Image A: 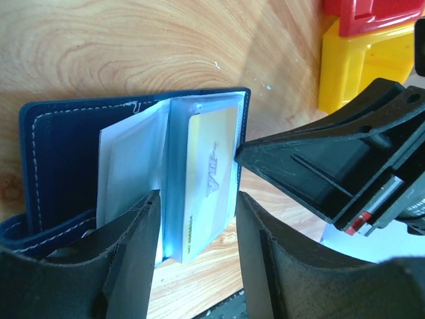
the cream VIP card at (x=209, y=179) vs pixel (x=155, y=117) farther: the cream VIP card at (x=209, y=179)
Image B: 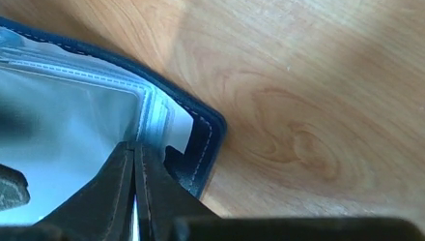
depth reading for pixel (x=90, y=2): 13.4 centimeters
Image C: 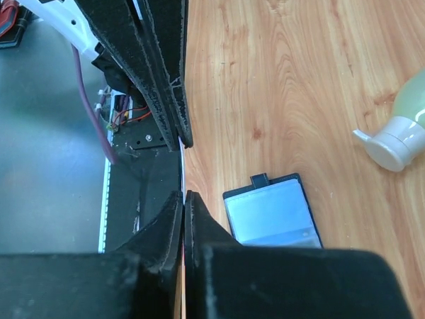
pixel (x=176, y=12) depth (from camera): 10.5 centimeters
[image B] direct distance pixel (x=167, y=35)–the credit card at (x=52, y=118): 4.7 centimeters
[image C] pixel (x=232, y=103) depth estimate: 46.8 centimeters
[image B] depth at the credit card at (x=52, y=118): 13.0 centimeters
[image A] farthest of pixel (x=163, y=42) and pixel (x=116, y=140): pixel (x=163, y=42)
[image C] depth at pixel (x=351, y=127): 41.3 centimeters
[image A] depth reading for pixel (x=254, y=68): 21.2 centimeters
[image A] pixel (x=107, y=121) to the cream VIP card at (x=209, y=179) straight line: 7.0 centimeters
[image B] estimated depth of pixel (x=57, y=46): 13.6 centimeters
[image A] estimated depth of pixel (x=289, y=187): 20.0 centimeters
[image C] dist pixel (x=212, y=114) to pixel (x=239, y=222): 17.4 centimeters
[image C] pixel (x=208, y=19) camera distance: 53.3 centimeters
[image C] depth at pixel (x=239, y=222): 39.1 centimeters
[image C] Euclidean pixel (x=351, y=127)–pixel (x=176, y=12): 36.3 centimeters
